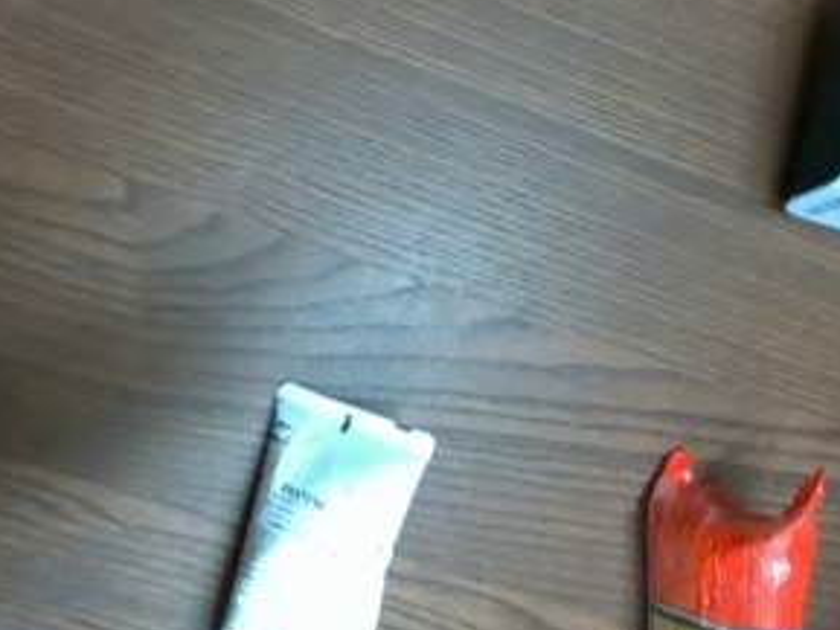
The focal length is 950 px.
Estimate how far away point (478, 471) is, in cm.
42.2
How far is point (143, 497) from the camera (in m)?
0.389
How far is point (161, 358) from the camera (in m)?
0.391
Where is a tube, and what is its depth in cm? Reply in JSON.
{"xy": [341, 474], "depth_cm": 39.0}
